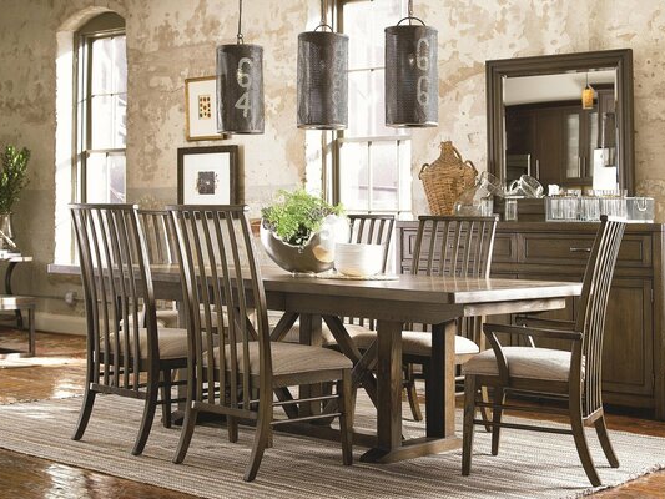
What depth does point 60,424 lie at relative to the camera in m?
5.40

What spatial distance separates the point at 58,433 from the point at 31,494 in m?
1.18

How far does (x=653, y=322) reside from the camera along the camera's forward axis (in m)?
5.69

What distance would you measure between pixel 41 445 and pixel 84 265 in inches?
30.5

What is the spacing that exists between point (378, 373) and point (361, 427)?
95 cm

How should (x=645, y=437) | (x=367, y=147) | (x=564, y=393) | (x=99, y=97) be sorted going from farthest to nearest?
(x=99, y=97) → (x=367, y=147) → (x=645, y=437) → (x=564, y=393)

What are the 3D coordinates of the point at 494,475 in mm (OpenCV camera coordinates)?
(599, 836, 4308)

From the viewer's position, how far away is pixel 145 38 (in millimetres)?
9049

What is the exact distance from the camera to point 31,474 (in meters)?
4.33

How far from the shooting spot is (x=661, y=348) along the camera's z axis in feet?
18.6

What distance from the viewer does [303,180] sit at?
7.93 metres

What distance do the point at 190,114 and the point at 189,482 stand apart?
4891 millimetres

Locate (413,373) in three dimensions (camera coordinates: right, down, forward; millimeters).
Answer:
(363, 556, 5222)

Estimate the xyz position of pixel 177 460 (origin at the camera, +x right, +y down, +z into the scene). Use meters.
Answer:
(-0.59, 0.81, 4.47)

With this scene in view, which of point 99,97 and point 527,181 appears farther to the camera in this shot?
point 99,97

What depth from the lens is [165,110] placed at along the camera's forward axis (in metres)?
8.88

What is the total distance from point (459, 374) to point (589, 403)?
1220 millimetres

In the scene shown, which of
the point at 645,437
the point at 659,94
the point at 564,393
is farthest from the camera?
the point at 659,94

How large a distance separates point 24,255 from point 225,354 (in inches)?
250

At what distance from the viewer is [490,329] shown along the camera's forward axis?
416 cm

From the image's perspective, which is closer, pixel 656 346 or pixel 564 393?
pixel 564 393

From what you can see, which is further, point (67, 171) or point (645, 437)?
point (67, 171)

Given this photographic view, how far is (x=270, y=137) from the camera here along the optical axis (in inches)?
321
